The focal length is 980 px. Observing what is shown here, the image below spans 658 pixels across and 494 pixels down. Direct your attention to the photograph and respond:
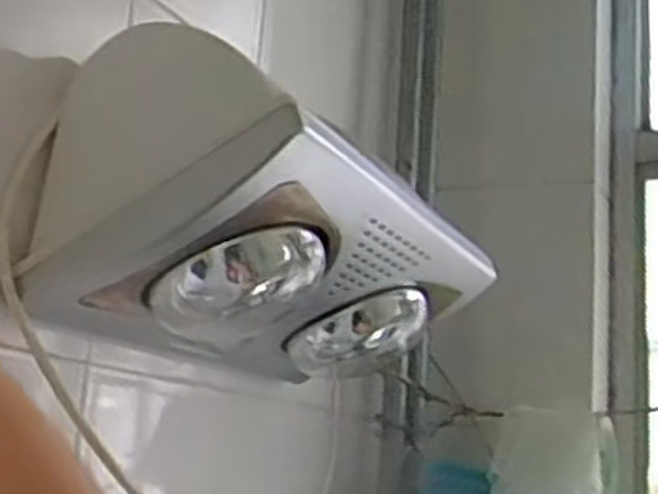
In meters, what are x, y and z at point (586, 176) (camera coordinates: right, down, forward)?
(0.322, -0.088, 1.228)

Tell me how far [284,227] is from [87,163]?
5.39 inches

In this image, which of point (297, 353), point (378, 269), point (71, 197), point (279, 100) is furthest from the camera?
point (297, 353)

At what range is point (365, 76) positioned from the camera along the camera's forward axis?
3.921 ft

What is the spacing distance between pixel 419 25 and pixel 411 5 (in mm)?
34

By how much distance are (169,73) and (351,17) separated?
63.0cm

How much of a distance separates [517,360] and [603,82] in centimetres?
40.5

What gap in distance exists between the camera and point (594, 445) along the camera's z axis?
104.8 cm

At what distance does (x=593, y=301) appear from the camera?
50.83 inches

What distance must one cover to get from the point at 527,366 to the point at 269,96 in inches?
32.72

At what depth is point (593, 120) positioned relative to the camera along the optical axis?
4.177 ft

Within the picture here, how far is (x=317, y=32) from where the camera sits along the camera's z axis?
4.061ft

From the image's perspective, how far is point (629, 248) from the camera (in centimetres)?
131.7

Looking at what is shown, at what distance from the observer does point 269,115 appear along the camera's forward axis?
560 mm

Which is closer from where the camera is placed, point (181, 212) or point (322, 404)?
point (181, 212)

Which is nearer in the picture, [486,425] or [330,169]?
[330,169]

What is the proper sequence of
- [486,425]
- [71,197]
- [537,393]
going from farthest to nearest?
[537,393]
[486,425]
[71,197]

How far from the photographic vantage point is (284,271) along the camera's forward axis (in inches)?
26.79

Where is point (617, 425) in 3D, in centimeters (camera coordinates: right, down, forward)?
(32.1, 19.9, 109.2)

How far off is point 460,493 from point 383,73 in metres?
0.50

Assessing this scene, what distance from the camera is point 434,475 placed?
42.68 inches

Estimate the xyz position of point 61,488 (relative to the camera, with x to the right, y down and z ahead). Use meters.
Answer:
(-0.068, 0.061, 0.247)
